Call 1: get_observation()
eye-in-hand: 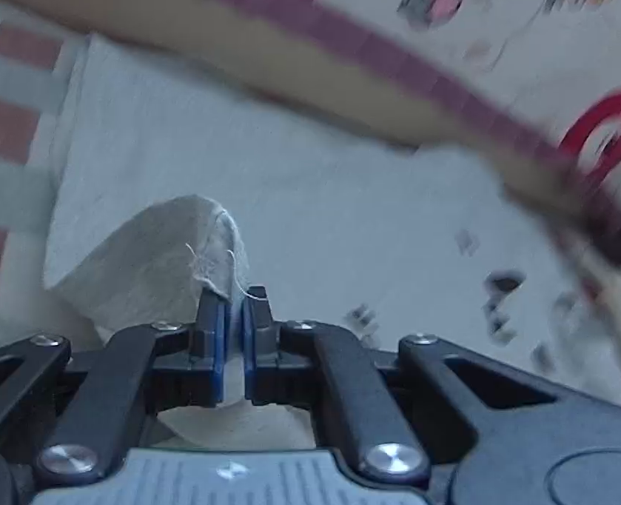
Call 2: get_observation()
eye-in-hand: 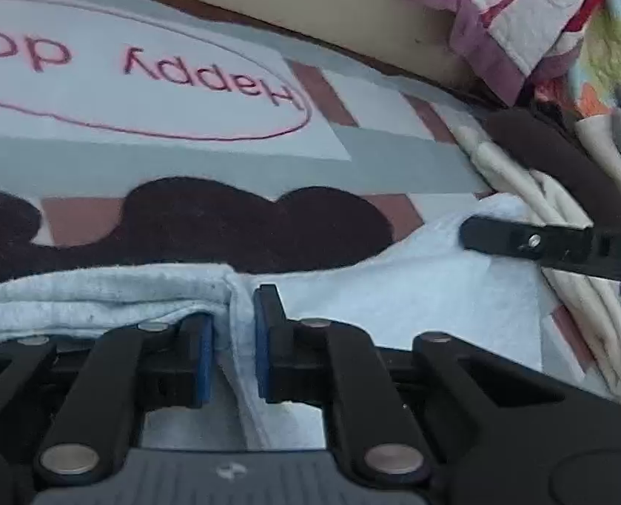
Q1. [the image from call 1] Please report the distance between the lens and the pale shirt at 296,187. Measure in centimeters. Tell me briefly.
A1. Somewhere near 50.8 centimeters.

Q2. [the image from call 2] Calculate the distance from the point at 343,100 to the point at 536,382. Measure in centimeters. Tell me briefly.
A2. ~30.5 centimeters

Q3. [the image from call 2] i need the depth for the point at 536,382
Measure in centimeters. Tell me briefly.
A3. Approximately 8.5 centimeters.

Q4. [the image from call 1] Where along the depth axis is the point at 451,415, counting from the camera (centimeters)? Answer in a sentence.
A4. It's about 7.7 centimeters away.

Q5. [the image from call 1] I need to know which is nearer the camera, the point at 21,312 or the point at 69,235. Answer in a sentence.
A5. The point at 21,312 is closer to the camera.

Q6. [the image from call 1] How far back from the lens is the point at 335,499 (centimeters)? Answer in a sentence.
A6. The depth is 5.9 centimeters.

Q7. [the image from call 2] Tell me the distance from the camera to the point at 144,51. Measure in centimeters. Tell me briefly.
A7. Approximately 25.6 centimeters.

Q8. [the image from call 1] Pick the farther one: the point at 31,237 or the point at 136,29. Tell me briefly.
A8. Farther: the point at 136,29

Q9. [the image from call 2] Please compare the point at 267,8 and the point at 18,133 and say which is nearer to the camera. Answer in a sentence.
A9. That's the point at 18,133.

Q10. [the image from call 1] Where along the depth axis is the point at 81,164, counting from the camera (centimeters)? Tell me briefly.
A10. 37.2 centimeters or so.

